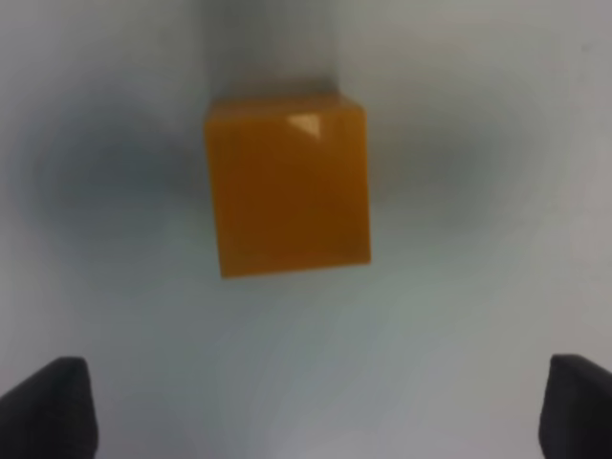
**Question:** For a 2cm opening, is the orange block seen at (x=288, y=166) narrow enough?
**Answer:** no

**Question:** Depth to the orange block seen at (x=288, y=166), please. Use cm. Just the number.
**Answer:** 14.5

